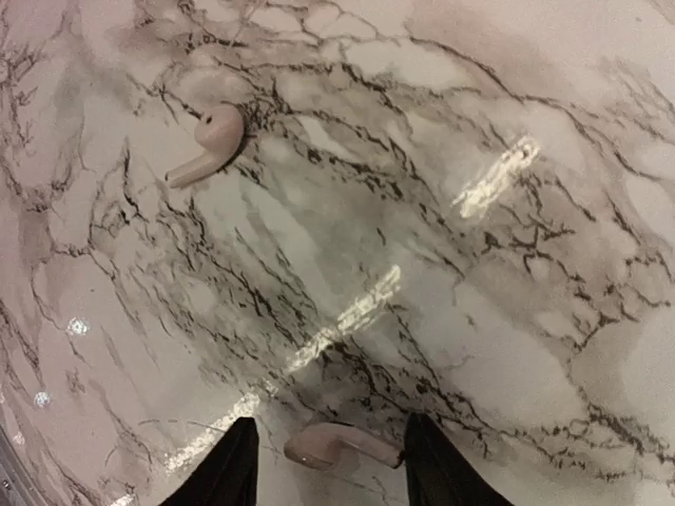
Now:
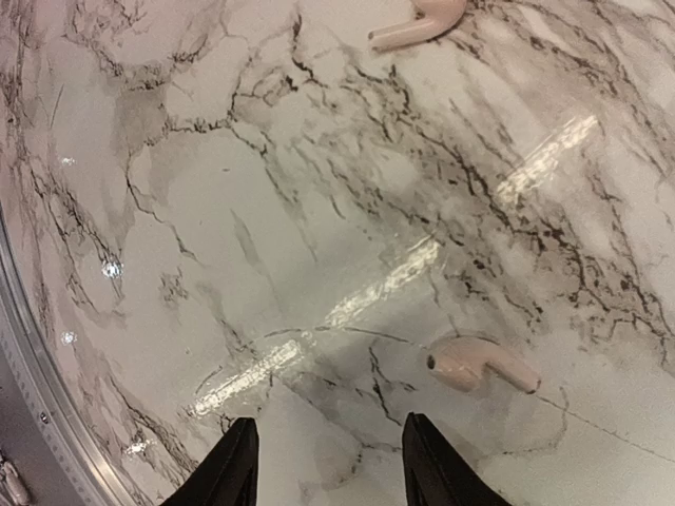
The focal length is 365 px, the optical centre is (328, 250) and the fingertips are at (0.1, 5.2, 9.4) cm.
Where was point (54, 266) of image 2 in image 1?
out of view
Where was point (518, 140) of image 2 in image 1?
[295, 262]
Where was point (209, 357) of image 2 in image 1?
[107, 438]
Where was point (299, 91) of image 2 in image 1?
[130, 224]
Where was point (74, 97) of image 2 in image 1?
out of view
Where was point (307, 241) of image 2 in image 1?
[149, 352]
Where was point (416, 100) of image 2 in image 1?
[209, 231]
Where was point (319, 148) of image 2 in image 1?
[147, 276]
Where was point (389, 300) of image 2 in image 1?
[212, 402]
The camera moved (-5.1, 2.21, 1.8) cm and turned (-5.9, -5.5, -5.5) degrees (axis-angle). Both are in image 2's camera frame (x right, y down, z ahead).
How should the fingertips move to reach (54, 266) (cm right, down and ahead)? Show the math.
Same point in image 1: out of view, so can't triangulate
Depth by eye ≈ 17.6 cm
Right of the camera ≈ -16.5 cm
Down from the camera ≈ 0.9 cm
From the fingertips = (right, down, depth) − fingertips = (-16.5, 0.9, 17.6) − (0.1, 5.2, 9.4) = (-16.6, -4.3, 8.2) cm
Would closing now pinch that exact spot? no
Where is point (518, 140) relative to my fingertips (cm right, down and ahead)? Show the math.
Same point in image 1: (295, 262)
Lens distortion: too large to triangulate
Depth by eye ≈ 8.7 cm
Right of the camera ≈ 5.1 cm
Down from the camera ≈ -3.0 cm
From the fingertips = (right, down, depth) − fingertips = (5.1, -3.0, 8.7) − (0.1, 5.2, 9.4) = (5.0, -8.2, -0.7) cm
Would closing now pinch that exact spot? no
